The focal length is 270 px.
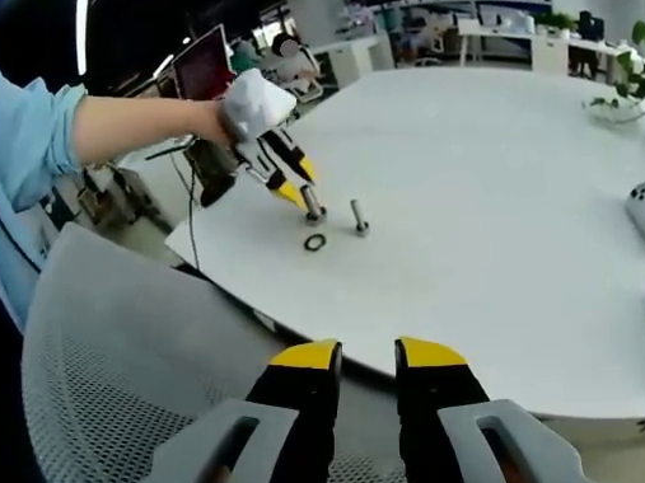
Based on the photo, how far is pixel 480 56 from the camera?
3279mm

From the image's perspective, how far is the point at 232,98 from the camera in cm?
25.0

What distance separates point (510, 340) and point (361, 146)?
49.4 centimetres

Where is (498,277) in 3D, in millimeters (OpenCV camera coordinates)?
(199, 46, 260)

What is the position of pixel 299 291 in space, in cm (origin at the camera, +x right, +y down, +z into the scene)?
(-3.1, 6.7, 35.7)

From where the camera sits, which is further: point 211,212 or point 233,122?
point 211,212

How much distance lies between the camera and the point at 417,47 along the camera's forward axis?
134.29 inches

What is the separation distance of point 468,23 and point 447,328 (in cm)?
302.4

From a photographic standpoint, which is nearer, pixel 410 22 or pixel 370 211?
pixel 370 211

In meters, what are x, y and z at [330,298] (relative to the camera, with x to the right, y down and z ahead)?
(0.009, 0.071, 0.331)

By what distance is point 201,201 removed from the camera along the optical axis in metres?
0.648

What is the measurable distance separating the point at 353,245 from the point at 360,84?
921 millimetres

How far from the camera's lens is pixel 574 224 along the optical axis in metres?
0.248

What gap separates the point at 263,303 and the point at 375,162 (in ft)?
1.119

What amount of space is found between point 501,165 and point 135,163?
267.1cm

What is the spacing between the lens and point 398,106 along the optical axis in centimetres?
69.2

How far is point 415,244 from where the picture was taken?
0.340 m

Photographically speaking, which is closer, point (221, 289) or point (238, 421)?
point (238, 421)

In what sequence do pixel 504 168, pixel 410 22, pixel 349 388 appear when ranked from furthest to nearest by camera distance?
pixel 410 22 → pixel 504 168 → pixel 349 388

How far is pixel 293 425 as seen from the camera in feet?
0.193

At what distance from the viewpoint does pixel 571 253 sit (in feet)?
0.749

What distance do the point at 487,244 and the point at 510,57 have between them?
16.430 feet

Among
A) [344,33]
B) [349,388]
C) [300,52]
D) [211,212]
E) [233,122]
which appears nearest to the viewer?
[349,388]
